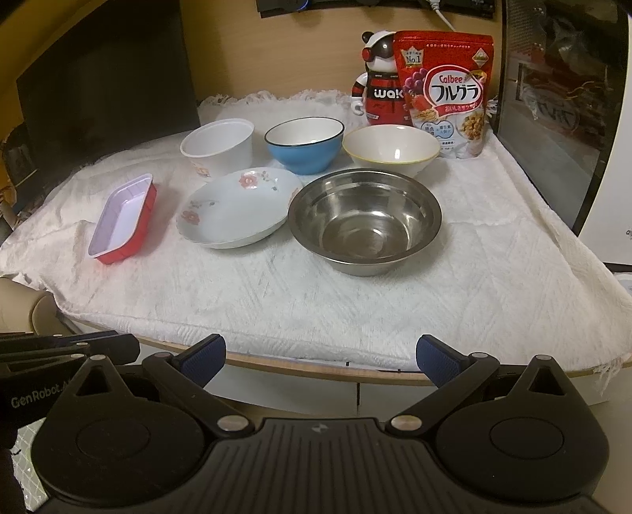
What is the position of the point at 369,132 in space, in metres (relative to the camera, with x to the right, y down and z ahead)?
(0.088, -0.234, 0.469)

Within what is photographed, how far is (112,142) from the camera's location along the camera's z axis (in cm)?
59.1

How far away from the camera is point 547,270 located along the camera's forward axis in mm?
285

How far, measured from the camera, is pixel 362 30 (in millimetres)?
469

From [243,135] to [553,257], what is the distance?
575mm

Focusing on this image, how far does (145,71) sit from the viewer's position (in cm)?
46.4

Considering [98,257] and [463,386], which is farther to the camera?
[98,257]

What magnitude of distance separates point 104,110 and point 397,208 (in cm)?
74.1

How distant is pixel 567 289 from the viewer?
0.26m

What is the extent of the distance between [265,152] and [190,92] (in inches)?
8.64

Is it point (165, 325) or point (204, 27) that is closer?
point (165, 325)

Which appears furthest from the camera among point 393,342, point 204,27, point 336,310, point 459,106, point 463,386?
point 204,27

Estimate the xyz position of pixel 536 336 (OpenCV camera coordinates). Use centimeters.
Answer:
(22.8, 7.1, 24.2)

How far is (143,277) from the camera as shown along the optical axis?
370mm

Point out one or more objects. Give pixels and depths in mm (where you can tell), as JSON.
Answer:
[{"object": "red rectangular tray", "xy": [125, 216], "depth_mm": 467}, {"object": "blue bowl", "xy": [303, 144]}, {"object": "red cereal bag", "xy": [446, 83], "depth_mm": 426}, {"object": "robot figurine", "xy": [377, 85], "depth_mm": 457}, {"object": "dark screen", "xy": [99, 79], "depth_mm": 464}, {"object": "steel bowl", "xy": [365, 220], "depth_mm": 383}]

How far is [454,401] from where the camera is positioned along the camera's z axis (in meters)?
0.06

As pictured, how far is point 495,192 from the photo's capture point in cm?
41.0

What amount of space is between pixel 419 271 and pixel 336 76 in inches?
19.44
